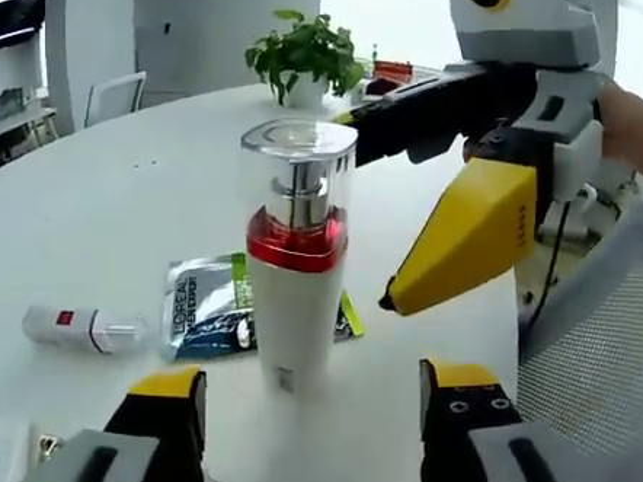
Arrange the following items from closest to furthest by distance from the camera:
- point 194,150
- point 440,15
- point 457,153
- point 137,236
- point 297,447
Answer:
1. point 297,447
2. point 137,236
3. point 194,150
4. point 457,153
5. point 440,15

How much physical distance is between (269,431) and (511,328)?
22.6 centimetres

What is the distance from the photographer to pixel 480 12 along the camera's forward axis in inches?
4.07

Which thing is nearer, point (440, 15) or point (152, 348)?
point (152, 348)

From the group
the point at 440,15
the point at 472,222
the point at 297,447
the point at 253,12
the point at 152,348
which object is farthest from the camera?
the point at 253,12

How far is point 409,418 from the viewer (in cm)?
17.8

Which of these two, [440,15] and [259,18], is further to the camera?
[259,18]

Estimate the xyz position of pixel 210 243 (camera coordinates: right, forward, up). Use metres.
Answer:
(-0.120, 0.318, -0.004)

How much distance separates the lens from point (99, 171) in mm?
471

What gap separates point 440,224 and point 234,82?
9.742ft

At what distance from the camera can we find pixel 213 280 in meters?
0.267

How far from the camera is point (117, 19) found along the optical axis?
1716 millimetres

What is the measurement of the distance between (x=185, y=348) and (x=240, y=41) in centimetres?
284.9

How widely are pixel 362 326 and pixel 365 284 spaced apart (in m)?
0.054

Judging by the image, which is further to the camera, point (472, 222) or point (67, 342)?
point (67, 342)

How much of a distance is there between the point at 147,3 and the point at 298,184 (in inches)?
150.59

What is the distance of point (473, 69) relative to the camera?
135 mm

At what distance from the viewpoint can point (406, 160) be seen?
1.919ft

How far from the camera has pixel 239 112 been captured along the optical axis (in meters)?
0.860

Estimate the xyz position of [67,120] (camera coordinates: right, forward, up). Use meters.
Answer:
(-2.170, 1.801, 1.003)

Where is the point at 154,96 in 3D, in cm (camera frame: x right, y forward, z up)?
(-188.7, 283.7, 161.9)

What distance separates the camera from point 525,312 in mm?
254
